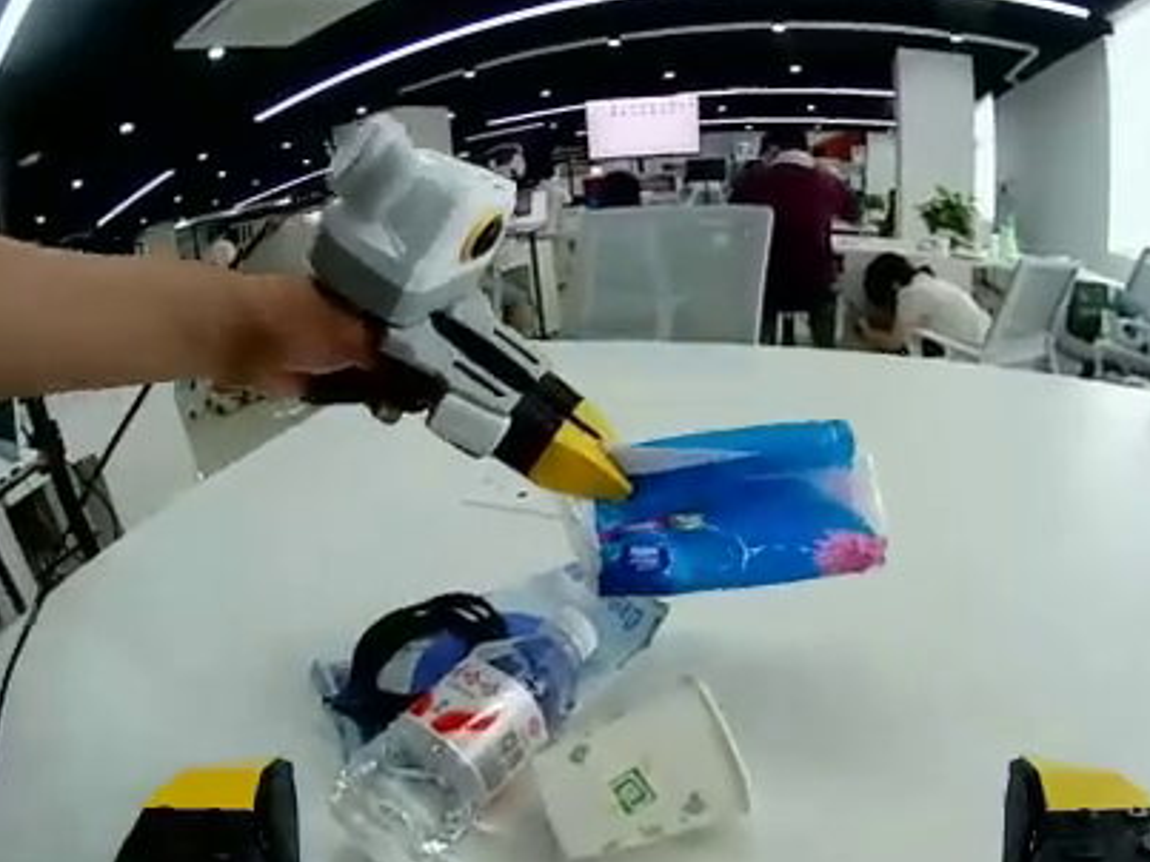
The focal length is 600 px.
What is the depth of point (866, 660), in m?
0.372
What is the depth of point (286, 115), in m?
4.510
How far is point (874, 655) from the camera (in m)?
0.375
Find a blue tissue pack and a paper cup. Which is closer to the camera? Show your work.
Blue tissue pack: pixel (734, 520), depth ≈ 27.8 cm
Paper cup: pixel (646, 774), depth ≈ 23.7 cm
Depths: 23.7 < 27.8
Closer to the camera: paper cup
